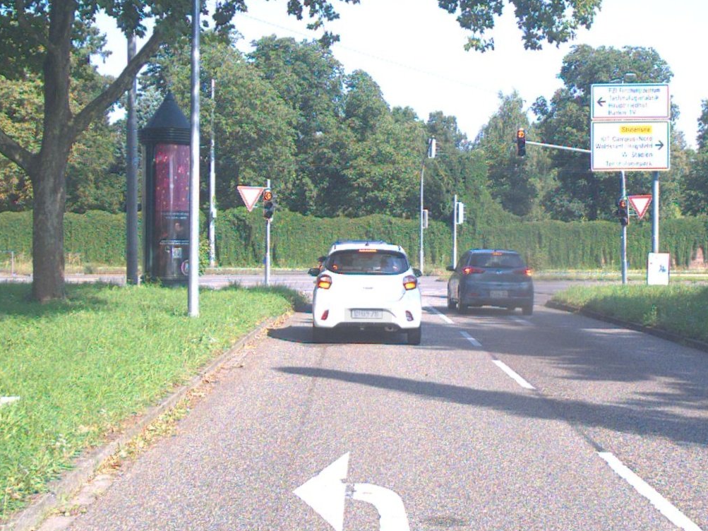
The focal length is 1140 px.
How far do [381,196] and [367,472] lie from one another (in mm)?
64306

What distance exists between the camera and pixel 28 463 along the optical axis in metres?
6.81

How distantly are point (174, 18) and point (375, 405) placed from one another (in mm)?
13757

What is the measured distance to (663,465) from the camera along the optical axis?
8002 millimetres

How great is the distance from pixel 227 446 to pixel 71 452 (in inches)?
53.0

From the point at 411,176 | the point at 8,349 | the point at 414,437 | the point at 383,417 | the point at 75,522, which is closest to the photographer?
the point at 75,522

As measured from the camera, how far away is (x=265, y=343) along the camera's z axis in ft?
57.3

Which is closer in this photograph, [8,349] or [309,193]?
[8,349]

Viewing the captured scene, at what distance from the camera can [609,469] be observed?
7851 millimetres

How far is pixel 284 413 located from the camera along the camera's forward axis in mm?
10315

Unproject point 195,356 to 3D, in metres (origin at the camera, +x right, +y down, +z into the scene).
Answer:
(-1.75, 0.97, 12.75)

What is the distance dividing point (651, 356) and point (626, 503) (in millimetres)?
9661

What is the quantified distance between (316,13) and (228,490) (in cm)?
2075

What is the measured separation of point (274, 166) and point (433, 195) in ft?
32.6

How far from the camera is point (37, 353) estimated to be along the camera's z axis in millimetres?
12437

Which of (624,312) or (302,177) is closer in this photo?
(624,312)

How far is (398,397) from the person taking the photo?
1140 cm

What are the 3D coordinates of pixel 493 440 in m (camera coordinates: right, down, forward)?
(1.10, 1.32, 8.96)

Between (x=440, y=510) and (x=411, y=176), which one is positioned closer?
(x=440, y=510)

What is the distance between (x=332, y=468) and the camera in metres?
7.67

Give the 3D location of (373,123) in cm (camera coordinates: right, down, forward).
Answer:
(136, -910, 7635)

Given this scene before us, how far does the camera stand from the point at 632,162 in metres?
32.1

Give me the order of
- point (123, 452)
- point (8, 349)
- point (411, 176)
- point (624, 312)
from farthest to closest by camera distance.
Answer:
point (411, 176)
point (624, 312)
point (8, 349)
point (123, 452)
